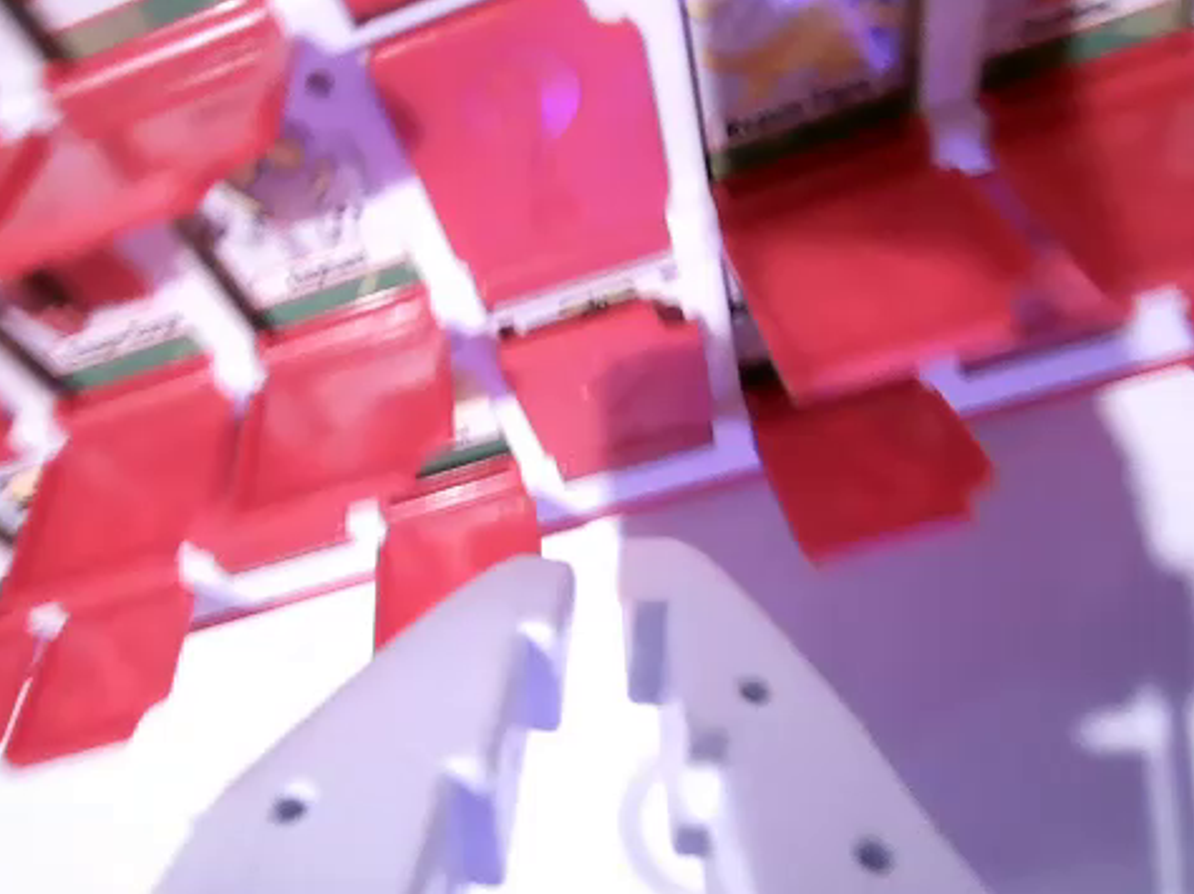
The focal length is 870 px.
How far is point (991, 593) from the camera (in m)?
0.156
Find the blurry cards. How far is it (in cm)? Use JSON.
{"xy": [782, 23], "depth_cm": 9.6}
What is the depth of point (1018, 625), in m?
0.156
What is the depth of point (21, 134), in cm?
8.9
